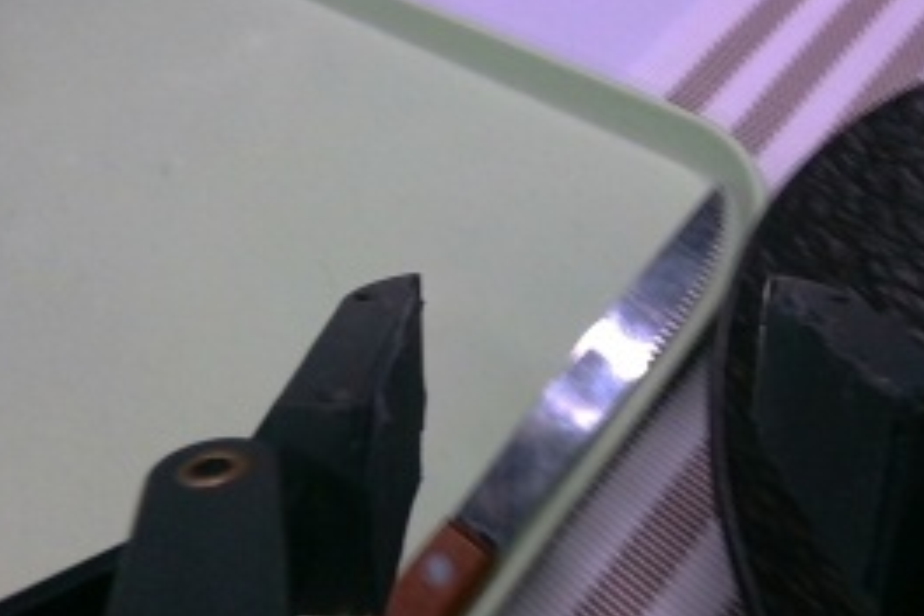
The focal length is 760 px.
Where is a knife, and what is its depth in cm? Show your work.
Location: (561, 404)
Edge pixels: (508, 443), (558, 482)
Size in pixels = sqrt((558 - 508)**2 + (482 - 443)**2) = 63 px
True size ~ 1.3 cm
Depth = focal length * true size / size in pixels = 760 * 1.3 / 63 = 15.7 cm
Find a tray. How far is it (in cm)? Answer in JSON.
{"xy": [138, 134], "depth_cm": 24.5}
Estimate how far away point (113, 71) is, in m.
0.267
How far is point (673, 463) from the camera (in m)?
0.163
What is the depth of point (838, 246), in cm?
16.7
